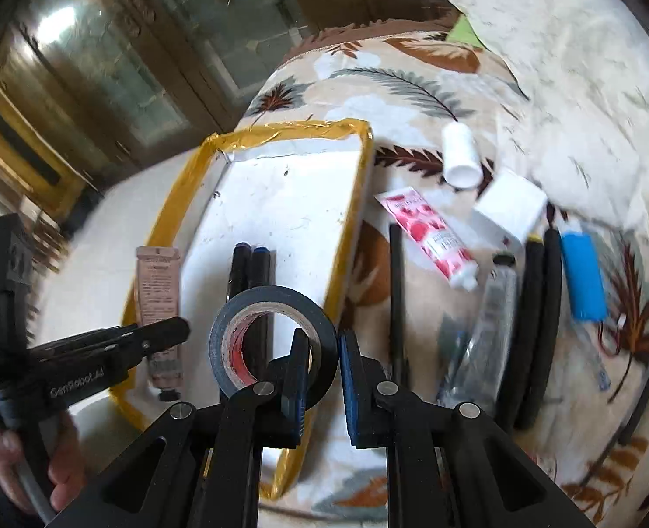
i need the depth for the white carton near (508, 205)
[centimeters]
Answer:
About 15.7 centimeters
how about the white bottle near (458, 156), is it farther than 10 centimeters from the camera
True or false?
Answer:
True
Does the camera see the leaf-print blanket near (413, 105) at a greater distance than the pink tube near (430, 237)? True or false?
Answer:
True
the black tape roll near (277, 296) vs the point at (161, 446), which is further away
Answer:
The black tape roll near (277, 296)
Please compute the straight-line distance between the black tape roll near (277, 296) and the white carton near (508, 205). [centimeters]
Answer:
About 16.7 centimeters
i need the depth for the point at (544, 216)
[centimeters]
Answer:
About 16.5 centimeters
